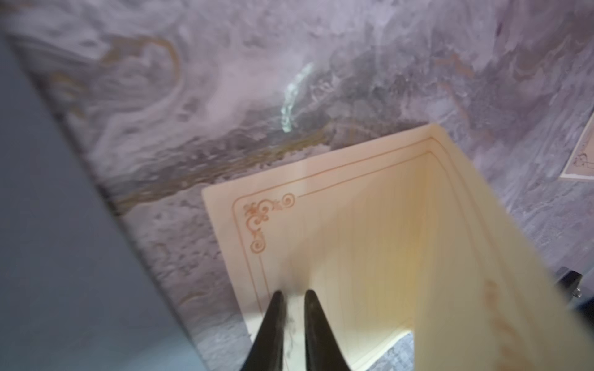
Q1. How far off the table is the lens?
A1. The camera is at 2.8 in.

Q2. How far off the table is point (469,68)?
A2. It's 0.0 in up.

